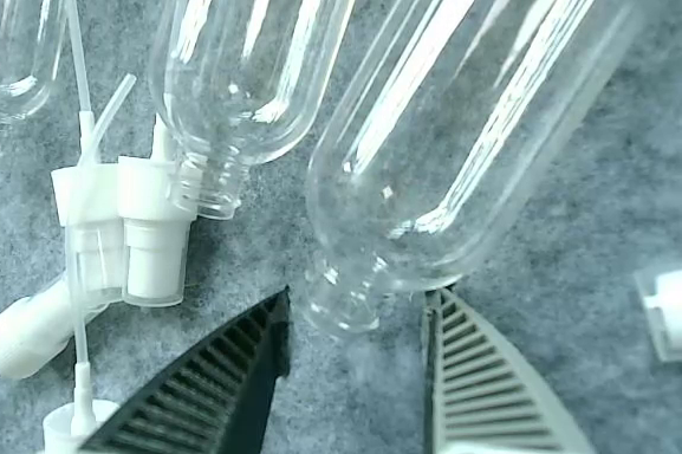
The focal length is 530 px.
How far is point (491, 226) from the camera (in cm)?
11.2
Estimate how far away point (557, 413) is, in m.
0.082
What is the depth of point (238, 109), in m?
0.134
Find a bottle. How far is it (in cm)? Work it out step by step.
Position in the image: (501, 38)
Endpoints: (371, 47), (544, 167)
Apparent size = √((544 − 371)² + (167 − 47)²) = 211 px
Actual size ≈ 4.5 cm
Depth = focal length × actual size ÷ apparent size = 530 × 4.5 ÷ 211 = 11.3 cm
